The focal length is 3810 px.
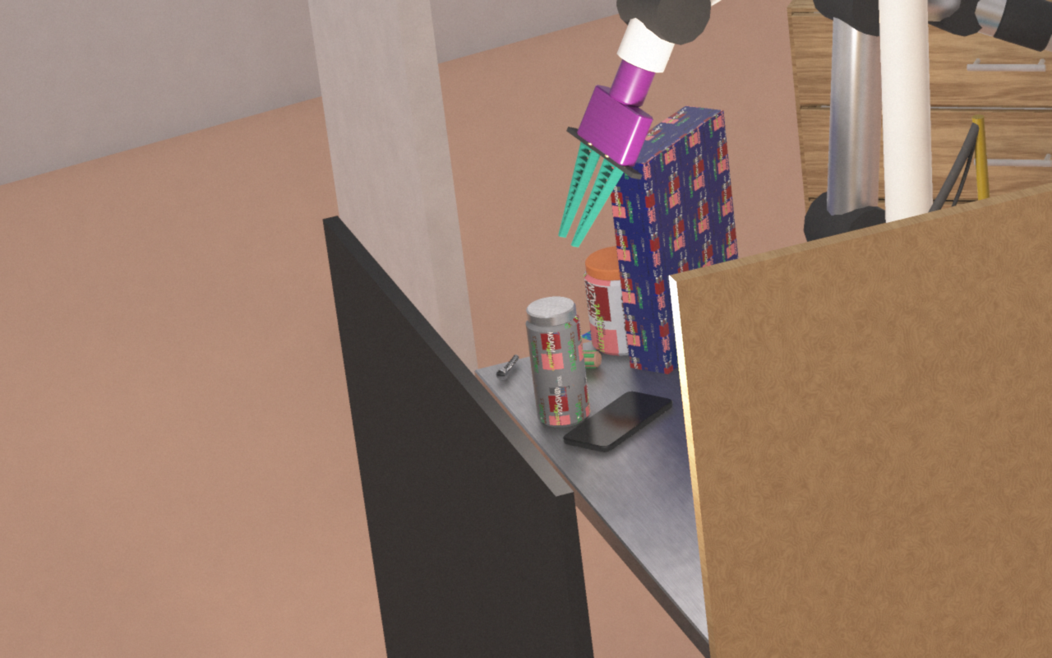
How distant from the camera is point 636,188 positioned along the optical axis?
15.529ft

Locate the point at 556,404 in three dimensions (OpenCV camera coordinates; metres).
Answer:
(0.038, 0.093, 4.701)

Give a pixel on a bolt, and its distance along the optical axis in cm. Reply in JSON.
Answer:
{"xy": [505, 370], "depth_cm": 486.3}

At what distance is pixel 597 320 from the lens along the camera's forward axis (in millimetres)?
4885

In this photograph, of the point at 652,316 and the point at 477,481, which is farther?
the point at 652,316

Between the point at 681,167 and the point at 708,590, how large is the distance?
2.767 feet

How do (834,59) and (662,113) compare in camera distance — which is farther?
(662,113)

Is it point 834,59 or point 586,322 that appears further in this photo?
point 586,322

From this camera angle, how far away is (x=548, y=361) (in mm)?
4679

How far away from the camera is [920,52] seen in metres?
4.481

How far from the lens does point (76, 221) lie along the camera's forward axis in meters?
7.740

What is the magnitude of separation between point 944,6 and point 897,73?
1.206ft

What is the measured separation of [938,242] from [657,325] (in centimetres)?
82.4

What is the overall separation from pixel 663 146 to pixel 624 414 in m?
0.339

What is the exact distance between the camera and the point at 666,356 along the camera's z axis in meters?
4.816

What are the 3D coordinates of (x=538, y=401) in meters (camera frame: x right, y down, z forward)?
(0.016, 0.090, 4.717)

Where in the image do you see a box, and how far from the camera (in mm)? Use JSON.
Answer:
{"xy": [671, 225], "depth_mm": 4781}

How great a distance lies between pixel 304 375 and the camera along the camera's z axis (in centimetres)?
691.1

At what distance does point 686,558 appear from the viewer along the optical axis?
4363 millimetres
